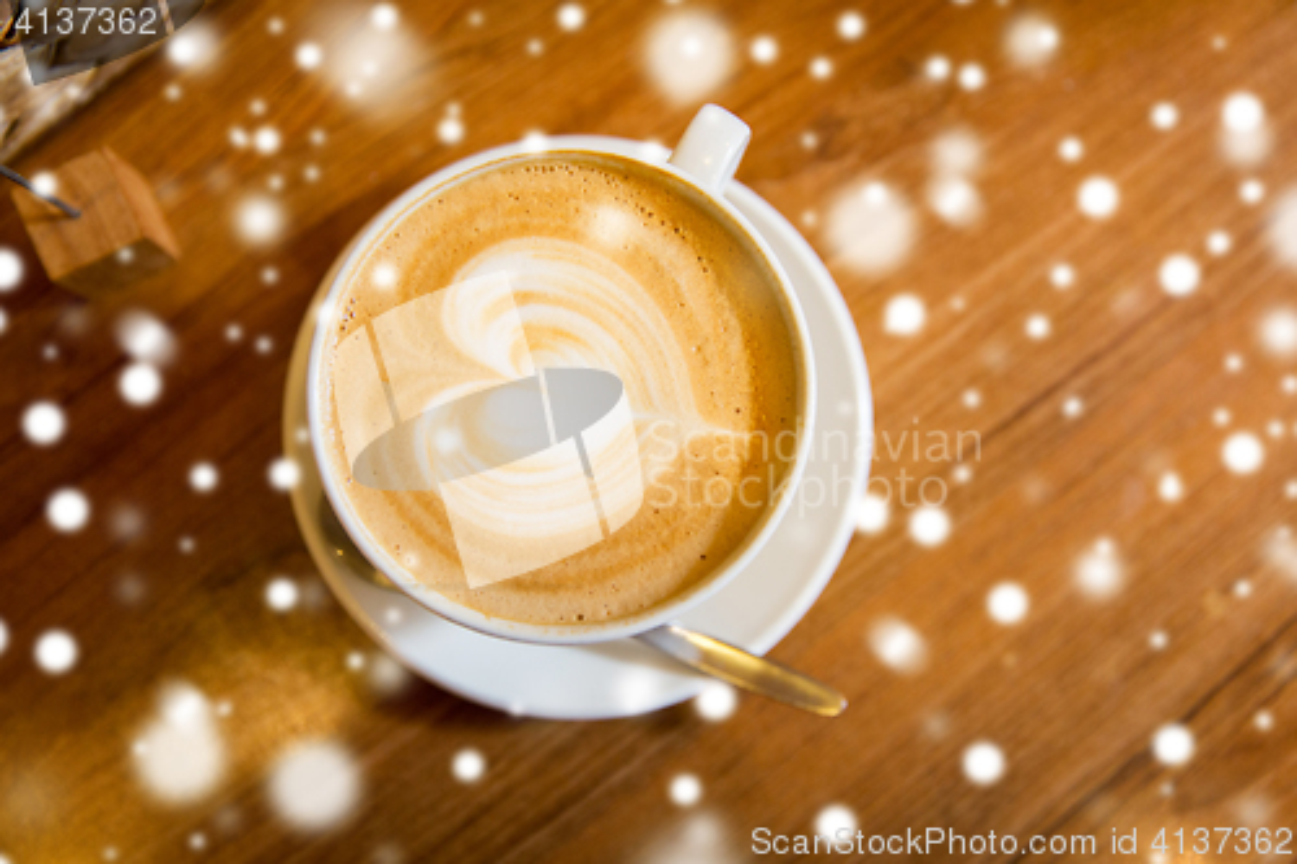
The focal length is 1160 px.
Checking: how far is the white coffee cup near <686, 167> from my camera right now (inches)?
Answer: I'd estimate 10.3 inches.
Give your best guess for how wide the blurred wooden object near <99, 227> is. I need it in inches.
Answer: Roughly 1.7 inches.
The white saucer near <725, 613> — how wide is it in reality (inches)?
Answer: 5.2 inches, roughly.
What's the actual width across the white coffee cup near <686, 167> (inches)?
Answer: Probably around 4.5 inches.
